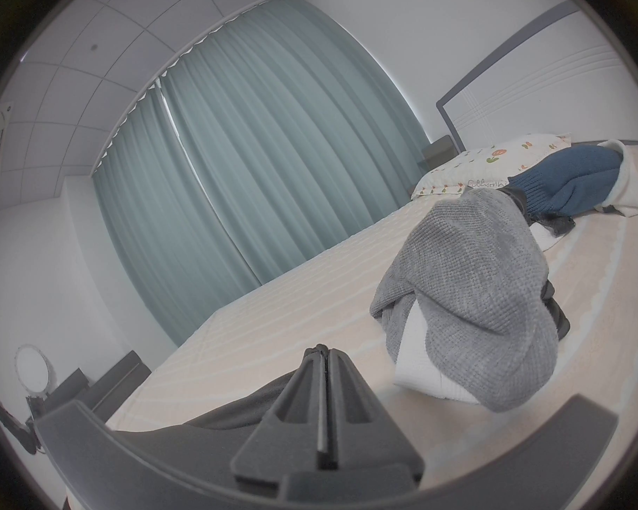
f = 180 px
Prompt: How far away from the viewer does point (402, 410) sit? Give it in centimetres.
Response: About 11.7cm.

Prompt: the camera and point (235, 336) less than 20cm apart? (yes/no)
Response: No.

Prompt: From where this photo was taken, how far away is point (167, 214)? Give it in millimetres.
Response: Somewhere near 1346mm.

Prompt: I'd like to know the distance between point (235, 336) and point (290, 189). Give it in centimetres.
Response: Just about 104.2cm.

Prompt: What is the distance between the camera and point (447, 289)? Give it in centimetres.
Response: 12.2cm.

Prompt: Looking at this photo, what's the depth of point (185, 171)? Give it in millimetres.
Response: Depth: 1251mm.

